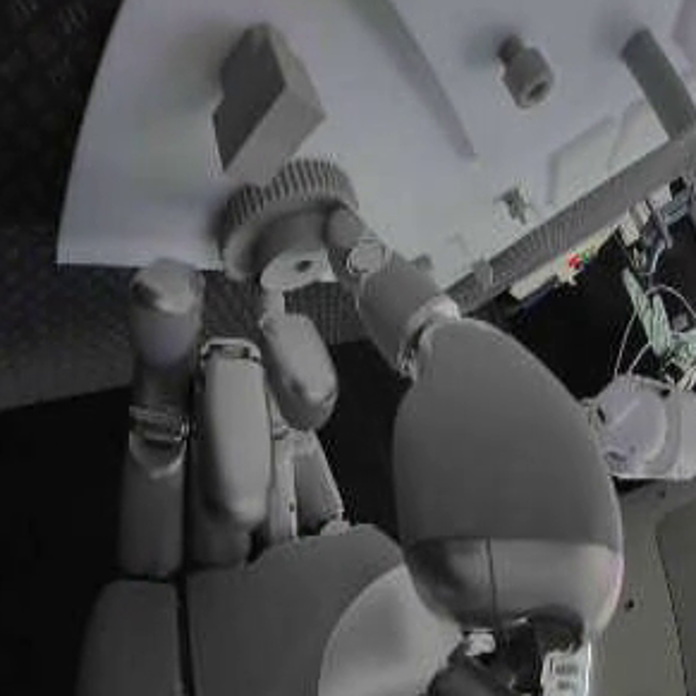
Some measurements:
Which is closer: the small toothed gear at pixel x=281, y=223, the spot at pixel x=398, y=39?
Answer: the spot at pixel x=398, y=39
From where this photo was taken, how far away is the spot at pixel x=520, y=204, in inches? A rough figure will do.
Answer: 8 inches
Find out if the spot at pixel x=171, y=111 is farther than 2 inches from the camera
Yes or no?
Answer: yes
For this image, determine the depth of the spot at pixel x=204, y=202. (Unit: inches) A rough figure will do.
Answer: 4 inches
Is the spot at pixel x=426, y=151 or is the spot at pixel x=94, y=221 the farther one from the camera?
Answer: the spot at pixel x=426, y=151
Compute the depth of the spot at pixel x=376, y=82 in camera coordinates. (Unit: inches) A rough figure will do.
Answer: 3 inches
